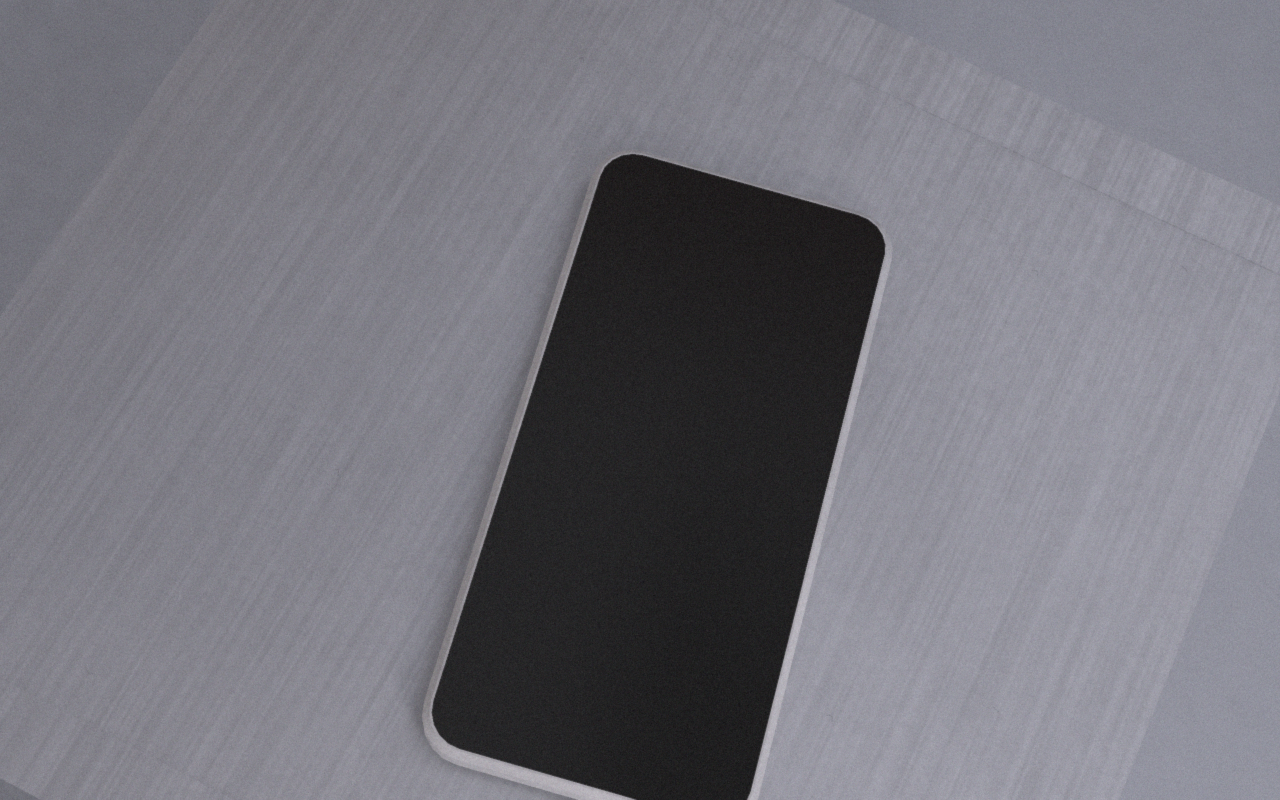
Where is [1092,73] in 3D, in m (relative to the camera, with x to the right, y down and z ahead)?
(0.198, -0.143, 0.892)

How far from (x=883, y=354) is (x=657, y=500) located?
0.222 ft

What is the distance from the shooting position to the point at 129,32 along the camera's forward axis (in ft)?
2.83

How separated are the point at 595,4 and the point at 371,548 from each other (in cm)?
15.1

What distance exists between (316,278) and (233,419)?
0.128 ft

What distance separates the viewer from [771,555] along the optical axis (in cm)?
44.5

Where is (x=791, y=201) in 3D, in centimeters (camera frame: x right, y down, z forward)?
(3.6, -4.7, 47.9)

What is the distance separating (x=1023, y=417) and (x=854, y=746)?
0.291ft

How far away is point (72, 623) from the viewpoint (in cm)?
43.5

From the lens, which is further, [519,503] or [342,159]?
[342,159]

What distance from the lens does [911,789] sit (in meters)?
0.44

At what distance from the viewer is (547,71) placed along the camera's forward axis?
0.50 m

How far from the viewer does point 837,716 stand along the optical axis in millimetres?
441

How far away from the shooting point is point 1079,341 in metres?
0.48

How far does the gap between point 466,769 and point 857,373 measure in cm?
12.5

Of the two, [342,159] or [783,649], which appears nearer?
[783,649]

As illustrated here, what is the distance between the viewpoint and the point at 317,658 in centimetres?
43.7

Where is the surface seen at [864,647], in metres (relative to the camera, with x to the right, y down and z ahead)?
(0.049, 0.054, 0.447)

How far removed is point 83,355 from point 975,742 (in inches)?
8.51

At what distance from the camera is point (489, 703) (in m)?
0.43
